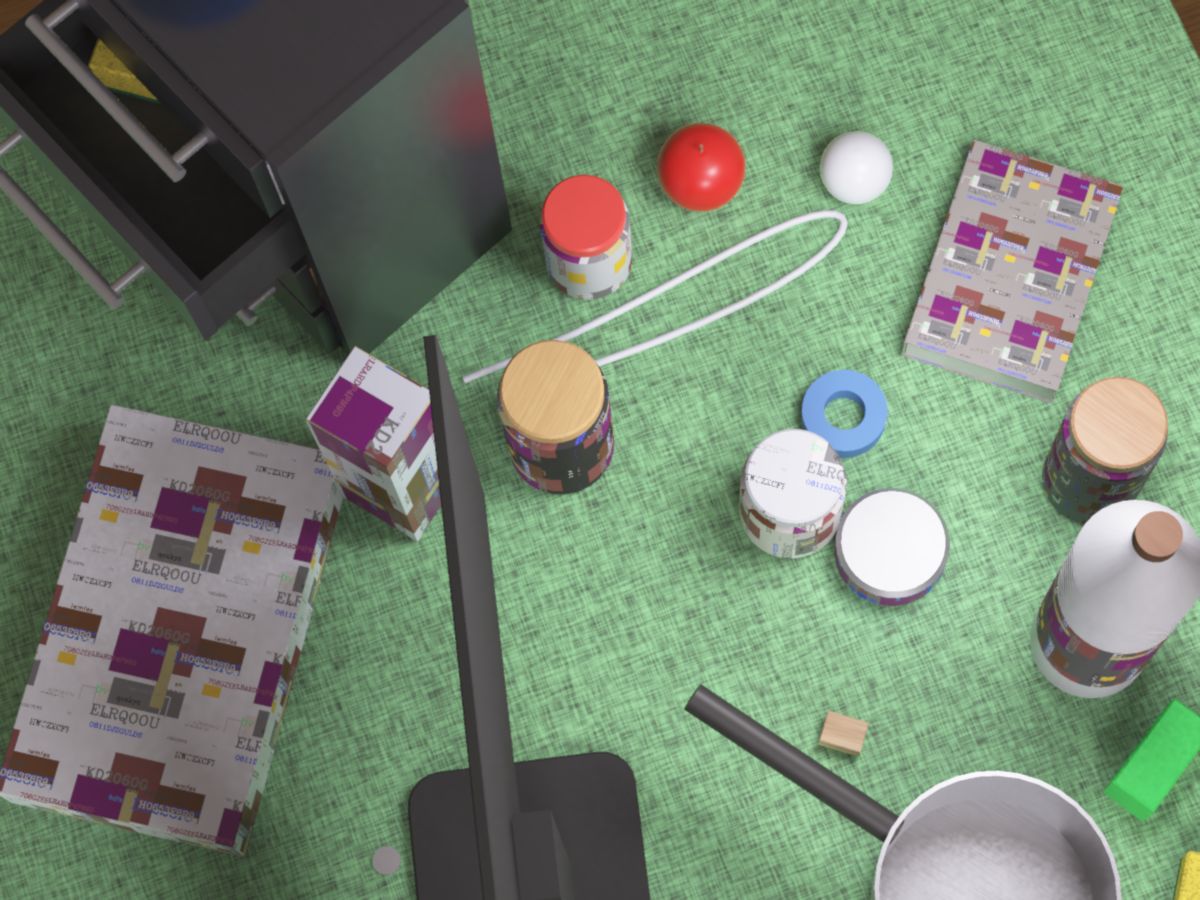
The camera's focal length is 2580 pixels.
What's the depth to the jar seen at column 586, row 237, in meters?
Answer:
1.93
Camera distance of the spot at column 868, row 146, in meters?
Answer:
1.99
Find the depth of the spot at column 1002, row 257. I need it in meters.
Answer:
1.99
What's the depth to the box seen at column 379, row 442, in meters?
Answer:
1.79
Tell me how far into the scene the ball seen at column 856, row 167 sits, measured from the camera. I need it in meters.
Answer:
1.99
